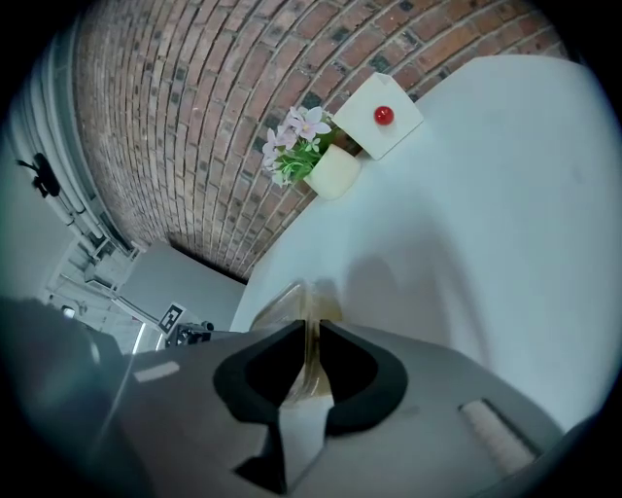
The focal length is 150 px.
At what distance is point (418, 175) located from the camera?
138mm

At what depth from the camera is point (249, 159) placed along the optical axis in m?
0.398

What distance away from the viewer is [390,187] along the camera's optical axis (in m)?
0.172

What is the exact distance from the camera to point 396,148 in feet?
0.628

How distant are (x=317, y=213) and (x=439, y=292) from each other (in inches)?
12.36

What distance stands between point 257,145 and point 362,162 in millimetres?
308

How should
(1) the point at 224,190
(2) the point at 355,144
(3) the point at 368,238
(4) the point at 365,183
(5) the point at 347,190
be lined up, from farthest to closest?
(1) the point at 224,190, (2) the point at 355,144, (5) the point at 347,190, (4) the point at 365,183, (3) the point at 368,238

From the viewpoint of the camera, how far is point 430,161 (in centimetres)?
12.8

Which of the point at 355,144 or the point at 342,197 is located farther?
the point at 355,144

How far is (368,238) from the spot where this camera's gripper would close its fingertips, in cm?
11.8

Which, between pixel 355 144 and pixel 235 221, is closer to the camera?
pixel 355 144

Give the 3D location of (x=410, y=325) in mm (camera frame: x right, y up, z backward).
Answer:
(73, -55, -87)

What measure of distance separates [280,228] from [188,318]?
1.577 ft

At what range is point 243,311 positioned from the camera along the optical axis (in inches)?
22.52

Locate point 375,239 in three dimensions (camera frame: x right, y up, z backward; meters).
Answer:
(0.074, 0.011, -0.158)

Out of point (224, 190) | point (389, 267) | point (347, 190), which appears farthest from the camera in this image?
point (224, 190)

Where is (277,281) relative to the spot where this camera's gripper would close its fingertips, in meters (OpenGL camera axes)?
(-0.081, -0.031, -0.269)

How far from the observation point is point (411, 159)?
0.155 m

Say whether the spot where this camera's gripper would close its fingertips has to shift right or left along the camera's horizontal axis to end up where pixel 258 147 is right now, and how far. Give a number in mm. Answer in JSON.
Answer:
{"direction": "left", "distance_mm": 148}

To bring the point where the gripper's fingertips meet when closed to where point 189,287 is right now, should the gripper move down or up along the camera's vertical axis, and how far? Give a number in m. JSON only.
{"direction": "down", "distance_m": 0.206}

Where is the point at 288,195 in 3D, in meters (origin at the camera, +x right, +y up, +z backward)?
(-0.079, 0.190, -0.489)

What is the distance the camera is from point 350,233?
0.665 feet

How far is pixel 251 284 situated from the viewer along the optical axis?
2.296 feet

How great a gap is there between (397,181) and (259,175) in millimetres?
426

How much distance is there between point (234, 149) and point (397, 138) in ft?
1.453

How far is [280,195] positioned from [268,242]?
29.7cm

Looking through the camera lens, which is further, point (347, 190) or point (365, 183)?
point (347, 190)
